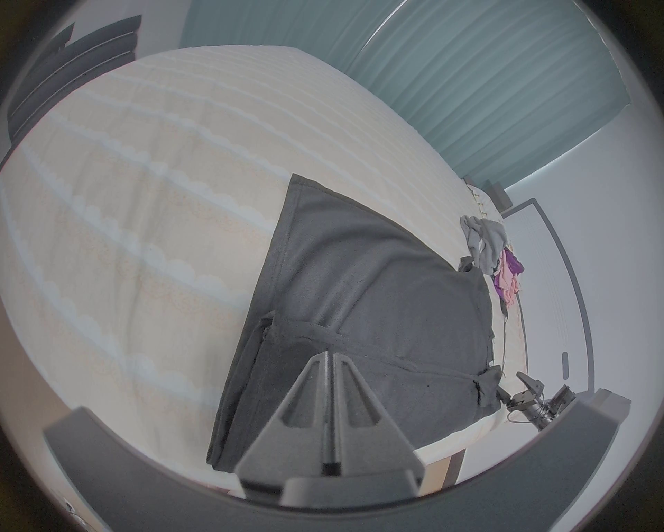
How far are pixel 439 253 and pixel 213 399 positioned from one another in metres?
0.418

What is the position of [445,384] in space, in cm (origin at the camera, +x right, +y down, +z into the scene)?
(17.9, 18.6, 21.9)

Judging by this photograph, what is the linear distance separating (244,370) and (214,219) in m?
0.129

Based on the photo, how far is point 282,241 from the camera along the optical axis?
16.9 cm

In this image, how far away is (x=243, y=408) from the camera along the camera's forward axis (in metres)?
0.096

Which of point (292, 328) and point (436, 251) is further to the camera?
point (436, 251)

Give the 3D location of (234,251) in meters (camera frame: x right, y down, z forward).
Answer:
(-0.084, -0.012, 0.144)

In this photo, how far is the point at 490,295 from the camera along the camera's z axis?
497mm

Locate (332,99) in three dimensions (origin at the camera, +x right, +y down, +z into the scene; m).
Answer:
(0.003, -0.466, 0.392)

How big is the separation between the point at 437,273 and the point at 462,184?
115.1cm

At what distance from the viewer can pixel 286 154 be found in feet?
0.711

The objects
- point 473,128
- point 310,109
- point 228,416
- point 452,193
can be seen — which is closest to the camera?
point 228,416

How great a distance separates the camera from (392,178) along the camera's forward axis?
0.355m

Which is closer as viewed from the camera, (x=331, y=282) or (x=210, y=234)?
(x=210, y=234)

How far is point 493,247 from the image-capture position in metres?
0.451

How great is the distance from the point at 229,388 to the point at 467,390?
1.294ft

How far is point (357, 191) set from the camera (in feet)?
0.867

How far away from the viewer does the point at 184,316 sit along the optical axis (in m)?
0.107

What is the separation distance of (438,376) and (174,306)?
1.072ft

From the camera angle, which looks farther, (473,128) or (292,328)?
(473,128)

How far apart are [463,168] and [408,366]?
1.863 m

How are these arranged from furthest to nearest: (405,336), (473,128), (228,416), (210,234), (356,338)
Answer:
(473,128) > (405,336) > (356,338) > (210,234) > (228,416)

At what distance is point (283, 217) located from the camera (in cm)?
17.9
